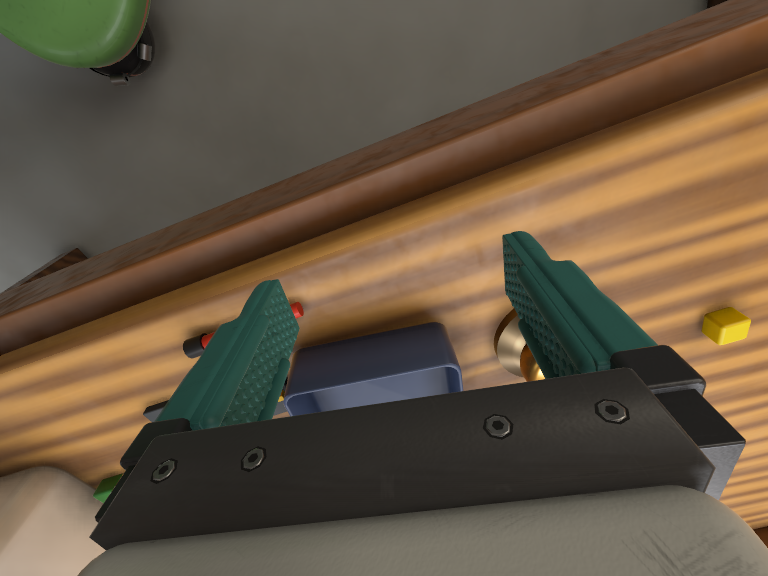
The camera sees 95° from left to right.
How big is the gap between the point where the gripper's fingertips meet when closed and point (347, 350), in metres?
0.239

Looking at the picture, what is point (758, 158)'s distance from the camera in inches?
12.57

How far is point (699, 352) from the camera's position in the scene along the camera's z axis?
17.88 inches

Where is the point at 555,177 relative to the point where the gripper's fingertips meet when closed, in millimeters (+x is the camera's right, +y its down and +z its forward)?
(151, -98, 163)

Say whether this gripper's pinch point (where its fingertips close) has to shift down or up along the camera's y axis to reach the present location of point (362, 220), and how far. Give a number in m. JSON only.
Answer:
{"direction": "up", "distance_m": 0.068}

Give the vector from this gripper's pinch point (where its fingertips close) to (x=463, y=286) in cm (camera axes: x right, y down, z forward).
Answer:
(8.1, 0.0, 21.9)

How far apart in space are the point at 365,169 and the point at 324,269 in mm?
112

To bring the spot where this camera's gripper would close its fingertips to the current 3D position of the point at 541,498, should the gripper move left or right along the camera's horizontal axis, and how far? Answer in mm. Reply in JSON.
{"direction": "right", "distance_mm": 18}

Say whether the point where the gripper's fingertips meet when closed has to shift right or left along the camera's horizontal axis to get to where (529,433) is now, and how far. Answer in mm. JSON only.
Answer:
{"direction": "right", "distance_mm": 19}

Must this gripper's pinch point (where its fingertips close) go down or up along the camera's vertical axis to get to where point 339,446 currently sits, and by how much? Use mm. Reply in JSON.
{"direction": "down", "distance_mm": 29}

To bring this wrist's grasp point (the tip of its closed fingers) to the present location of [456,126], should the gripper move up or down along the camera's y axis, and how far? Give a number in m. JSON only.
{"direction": "up", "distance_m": 0.170}

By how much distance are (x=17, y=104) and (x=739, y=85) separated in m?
1.541

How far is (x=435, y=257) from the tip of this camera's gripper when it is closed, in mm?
205

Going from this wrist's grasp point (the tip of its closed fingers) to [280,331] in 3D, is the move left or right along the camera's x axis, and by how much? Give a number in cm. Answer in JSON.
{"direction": "left", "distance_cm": 4.6}

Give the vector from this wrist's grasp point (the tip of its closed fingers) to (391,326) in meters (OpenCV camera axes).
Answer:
(0.005, 0.045, 0.241)

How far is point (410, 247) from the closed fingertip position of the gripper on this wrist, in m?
0.195

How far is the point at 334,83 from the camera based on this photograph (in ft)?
3.319

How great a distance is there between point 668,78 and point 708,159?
0.084m

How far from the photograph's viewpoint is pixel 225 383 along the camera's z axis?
10.0 centimetres

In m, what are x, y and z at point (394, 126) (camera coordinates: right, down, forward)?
(0.033, -0.500, 1.084)
